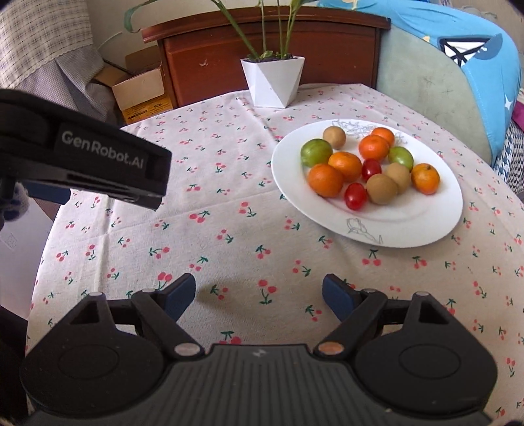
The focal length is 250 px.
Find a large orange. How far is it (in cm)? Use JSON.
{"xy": [346, 163], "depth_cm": 20.3}
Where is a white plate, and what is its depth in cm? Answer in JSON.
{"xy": [417, 219], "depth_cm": 17.6}
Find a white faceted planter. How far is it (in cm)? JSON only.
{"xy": [273, 82], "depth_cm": 33.5}
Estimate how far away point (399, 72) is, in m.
0.384
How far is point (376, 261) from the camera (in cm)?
16.5
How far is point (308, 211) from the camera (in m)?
0.186
